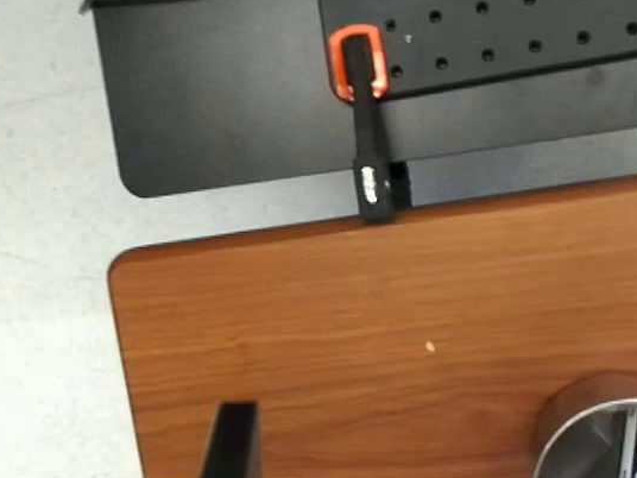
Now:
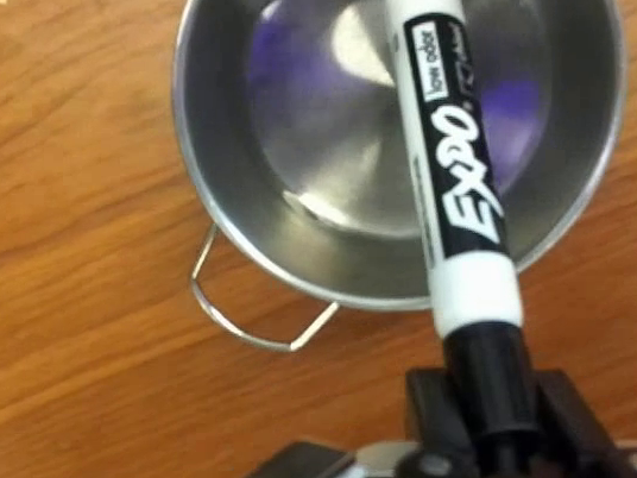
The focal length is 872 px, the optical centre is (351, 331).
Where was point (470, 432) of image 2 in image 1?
on the gripper
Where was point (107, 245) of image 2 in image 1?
[438, 475]
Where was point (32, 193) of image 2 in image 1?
[409, 439]
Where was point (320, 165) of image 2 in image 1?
[563, 475]
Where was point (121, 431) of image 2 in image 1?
out of view
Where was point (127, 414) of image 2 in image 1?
out of view
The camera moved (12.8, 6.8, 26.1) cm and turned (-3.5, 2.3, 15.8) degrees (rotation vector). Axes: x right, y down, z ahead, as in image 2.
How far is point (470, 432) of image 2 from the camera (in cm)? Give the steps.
In image 1: it moves with the camera, so can't triangulate
Estimated depth ~ 15.1 cm
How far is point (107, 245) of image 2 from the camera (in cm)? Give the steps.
In image 1: (438, 475)
Lens distortion: small
With the camera's turn undone = (438, 475) rotated by (3.5, -2.3, -15.8) degrees = (431, 397)
Parallax in x = 431 - 107 = 324 px
Pixels from centre = 431 - 351 = 80 px
Depth = (focal length * move right - pixels from centre * move ahead) / parallax = (872 * 12.8 - 80 * 26.1) / 324 = (11161.6 - 2088) / 324 = 9073.6 / 324 = 28.0 cm
